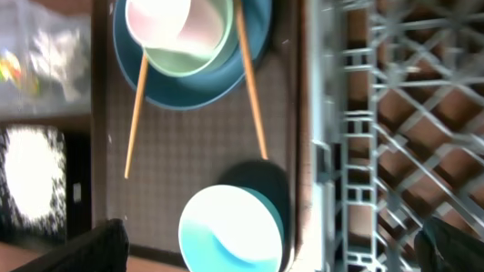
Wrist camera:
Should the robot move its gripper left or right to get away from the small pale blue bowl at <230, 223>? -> right
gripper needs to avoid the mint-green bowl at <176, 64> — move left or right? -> right
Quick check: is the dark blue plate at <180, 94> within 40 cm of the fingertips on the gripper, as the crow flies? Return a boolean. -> true
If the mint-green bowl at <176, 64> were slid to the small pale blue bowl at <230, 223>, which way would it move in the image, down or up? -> down
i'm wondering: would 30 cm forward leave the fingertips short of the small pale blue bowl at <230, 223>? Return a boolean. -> false
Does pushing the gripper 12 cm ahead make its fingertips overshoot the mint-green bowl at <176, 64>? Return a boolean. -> false
